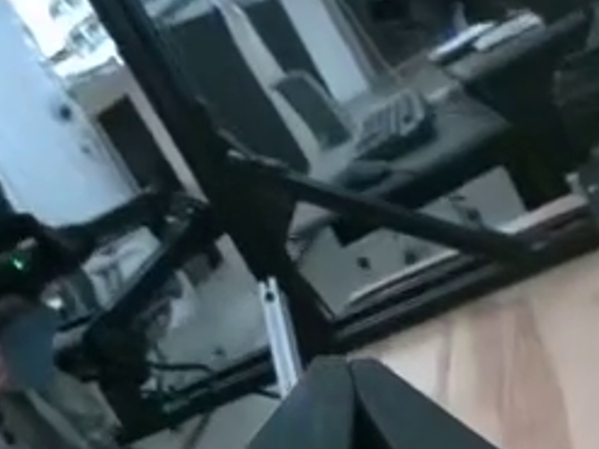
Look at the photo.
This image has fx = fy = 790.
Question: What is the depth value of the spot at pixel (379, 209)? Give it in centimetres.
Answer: 76 centimetres

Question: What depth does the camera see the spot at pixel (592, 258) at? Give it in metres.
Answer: 0.72 metres

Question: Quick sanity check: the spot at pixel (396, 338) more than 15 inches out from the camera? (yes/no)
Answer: Yes

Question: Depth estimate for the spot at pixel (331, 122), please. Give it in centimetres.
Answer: 384 centimetres

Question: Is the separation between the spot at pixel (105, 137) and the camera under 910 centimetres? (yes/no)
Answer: Yes

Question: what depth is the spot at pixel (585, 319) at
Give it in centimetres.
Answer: 62 centimetres

